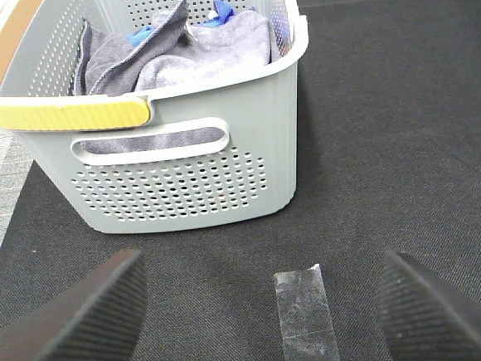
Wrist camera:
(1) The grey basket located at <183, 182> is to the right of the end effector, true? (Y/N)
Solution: N
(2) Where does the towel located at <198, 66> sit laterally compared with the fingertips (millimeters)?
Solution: Around 67 mm to the left.
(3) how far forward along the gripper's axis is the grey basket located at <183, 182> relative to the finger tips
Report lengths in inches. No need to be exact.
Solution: Around 9 in to go.
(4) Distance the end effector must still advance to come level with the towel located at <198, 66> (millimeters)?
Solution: Still 368 mm.
